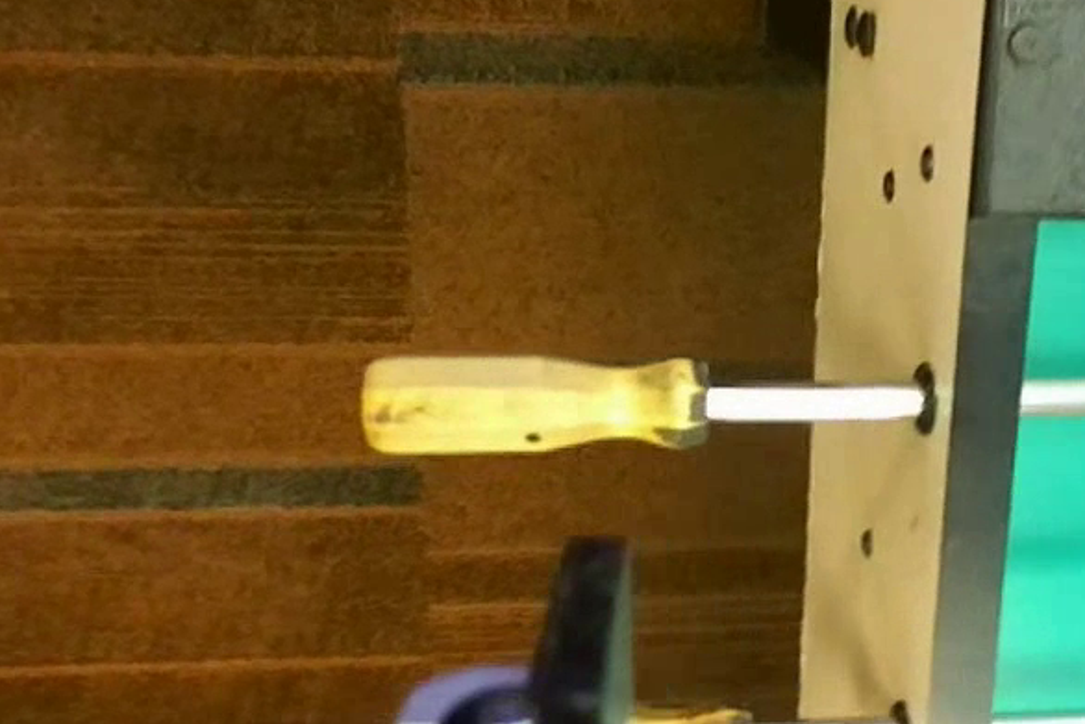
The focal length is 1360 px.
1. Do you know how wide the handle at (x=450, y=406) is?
A grasp on the handle at (x=450, y=406) requires a jaw opening of about 34 mm.
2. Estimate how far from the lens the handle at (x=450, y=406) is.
The distance from the camera to the handle at (x=450, y=406) comes out to 468 mm.
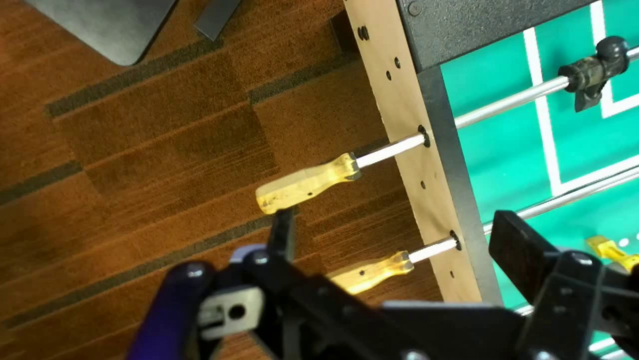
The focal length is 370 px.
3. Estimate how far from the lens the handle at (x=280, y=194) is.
The distance from the camera to the handle at (x=280, y=194) comes out to 402 mm.
